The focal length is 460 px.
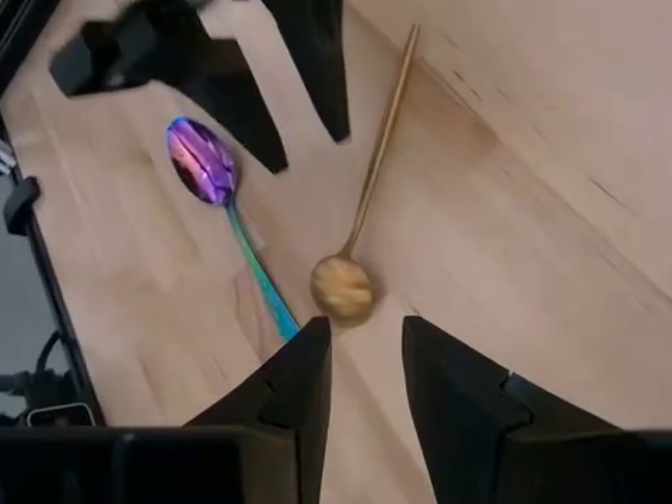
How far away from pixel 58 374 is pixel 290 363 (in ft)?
1.197

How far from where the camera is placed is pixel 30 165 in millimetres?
458

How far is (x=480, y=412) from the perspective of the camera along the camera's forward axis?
0.066m

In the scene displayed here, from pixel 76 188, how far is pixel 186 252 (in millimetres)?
167

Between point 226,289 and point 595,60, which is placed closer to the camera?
point 595,60

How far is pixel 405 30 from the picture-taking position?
262mm

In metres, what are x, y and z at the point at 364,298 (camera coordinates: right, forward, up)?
(0.015, 0.245, -0.025)

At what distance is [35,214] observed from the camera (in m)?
0.439

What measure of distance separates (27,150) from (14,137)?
3.8 cm

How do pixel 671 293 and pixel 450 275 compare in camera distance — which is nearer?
pixel 671 293

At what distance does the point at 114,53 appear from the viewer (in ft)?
0.642

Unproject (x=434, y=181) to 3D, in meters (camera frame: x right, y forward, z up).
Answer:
(0.051, 0.238, 0.037)

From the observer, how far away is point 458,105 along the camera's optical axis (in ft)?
0.781

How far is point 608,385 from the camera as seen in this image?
186 millimetres

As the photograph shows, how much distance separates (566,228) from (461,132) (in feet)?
0.234

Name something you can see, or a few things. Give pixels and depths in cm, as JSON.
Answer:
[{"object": "bowl", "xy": [342, 287], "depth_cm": 25.0}]

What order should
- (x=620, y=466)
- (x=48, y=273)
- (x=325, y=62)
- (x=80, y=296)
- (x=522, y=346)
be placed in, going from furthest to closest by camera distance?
(x=48, y=273), (x=80, y=296), (x=522, y=346), (x=325, y=62), (x=620, y=466)

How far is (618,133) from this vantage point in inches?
7.83
